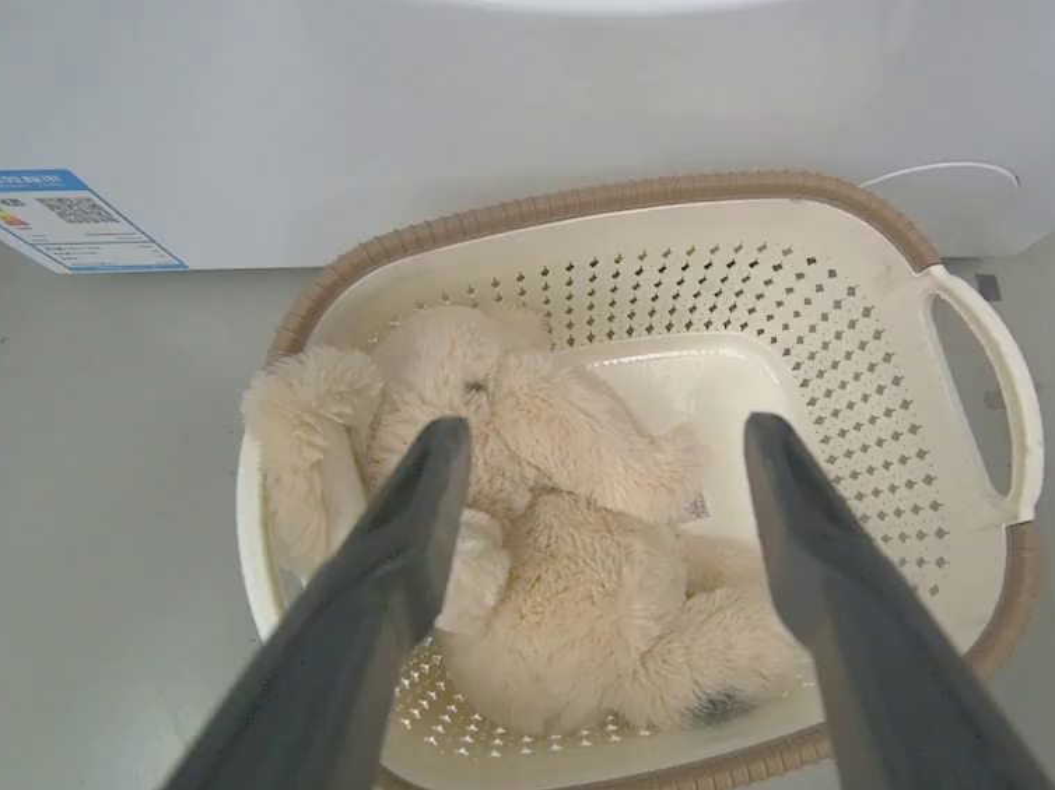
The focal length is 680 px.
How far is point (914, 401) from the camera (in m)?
0.338
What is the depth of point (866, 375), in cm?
36.9
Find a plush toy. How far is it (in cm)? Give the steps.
Location: (609, 608)
Opposite edges: (298, 355), (758, 703)
Span in pixels = √((758 − 298)² + (703 − 355)²) = 577 px
True span ≈ 23.4 cm
Distance = focal length × true span ÷ span in pixels = 680 × 23.4 ÷ 577 = 27.6 cm
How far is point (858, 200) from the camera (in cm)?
31.4
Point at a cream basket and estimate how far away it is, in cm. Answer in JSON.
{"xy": [739, 290], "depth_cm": 39.8}
